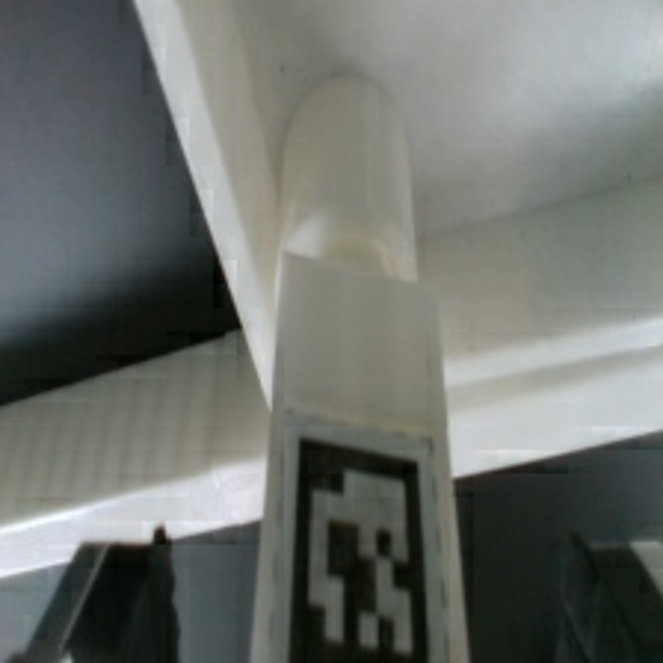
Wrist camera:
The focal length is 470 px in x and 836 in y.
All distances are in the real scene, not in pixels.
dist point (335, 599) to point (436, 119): 79 mm
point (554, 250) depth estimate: 128 mm
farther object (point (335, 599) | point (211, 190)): point (211, 190)
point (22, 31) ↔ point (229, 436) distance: 80 mm
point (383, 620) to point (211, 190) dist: 56 mm
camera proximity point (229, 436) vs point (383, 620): point (383, 620)
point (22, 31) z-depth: 113 mm
